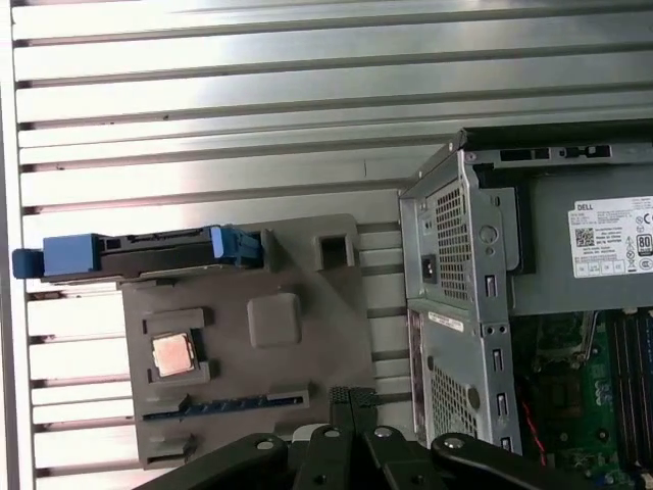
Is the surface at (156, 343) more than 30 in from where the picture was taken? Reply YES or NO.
NO
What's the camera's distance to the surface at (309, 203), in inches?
15.0 in
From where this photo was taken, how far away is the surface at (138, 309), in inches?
14.3 in
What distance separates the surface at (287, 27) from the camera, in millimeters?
388 mm
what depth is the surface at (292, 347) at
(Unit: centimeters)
36.7 cm
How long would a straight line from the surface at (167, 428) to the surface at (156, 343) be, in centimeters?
7.8 cm
